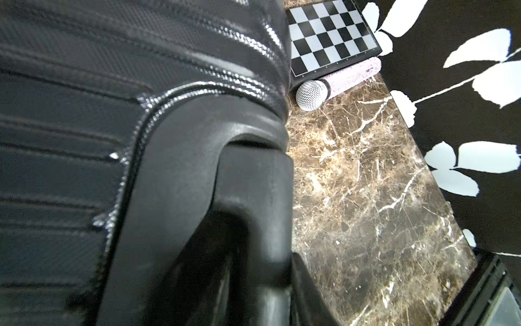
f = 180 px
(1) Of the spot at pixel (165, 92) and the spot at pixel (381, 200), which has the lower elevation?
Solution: spot at pixel (381, 200)
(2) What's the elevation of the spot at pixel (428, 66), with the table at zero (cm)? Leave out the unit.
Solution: 5.8
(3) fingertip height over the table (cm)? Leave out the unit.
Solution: 18.4
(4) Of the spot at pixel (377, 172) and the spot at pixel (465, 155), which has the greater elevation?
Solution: spot at pixel (465, 155)
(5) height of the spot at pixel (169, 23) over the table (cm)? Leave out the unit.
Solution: 22.7
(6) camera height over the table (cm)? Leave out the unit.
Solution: 28.3
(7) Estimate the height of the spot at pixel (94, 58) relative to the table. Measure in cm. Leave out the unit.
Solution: 22.4
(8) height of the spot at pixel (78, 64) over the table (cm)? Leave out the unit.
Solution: 22.3
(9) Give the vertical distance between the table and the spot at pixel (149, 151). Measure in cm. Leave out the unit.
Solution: 21.8
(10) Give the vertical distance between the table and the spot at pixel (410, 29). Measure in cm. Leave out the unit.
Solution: 6.2
